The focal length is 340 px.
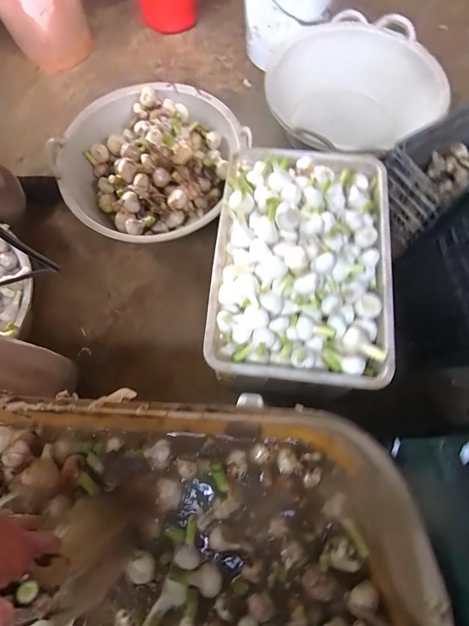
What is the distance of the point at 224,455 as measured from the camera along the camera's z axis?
2.138 ft

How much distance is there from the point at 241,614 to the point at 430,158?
1208 mm

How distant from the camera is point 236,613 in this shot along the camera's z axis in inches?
22.54

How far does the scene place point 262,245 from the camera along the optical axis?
0.693 metres

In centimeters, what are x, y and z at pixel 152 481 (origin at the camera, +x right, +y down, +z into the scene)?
(-15.2, 31.3, 63.8)

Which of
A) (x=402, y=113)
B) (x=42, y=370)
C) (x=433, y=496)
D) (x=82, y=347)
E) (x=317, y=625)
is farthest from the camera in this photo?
(x=402, y=113)

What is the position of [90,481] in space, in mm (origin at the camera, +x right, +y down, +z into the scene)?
(-268, 313, 637)

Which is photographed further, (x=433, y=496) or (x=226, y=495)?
(x=226, y=495)

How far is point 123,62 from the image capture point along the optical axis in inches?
54.14

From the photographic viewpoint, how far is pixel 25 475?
0.583 meters

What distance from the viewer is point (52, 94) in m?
1.375

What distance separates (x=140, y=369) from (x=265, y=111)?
3.297 ft

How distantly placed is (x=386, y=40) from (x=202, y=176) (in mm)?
689

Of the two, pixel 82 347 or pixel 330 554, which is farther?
pixel 82 347

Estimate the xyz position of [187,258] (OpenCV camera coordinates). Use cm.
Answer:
(-13.5, -15.6, 97.7)

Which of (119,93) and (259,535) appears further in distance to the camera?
(119,93)

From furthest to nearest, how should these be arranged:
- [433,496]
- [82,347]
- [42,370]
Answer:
1. [82,347]
2. [42,370]
3. [433,496]

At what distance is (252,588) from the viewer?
58.4 centimetres

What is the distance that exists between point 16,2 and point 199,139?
0.790 meters

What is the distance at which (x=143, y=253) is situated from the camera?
40.80 inches

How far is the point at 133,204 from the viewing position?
980mm

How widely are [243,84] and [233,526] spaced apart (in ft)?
4.593

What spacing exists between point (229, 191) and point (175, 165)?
301mm
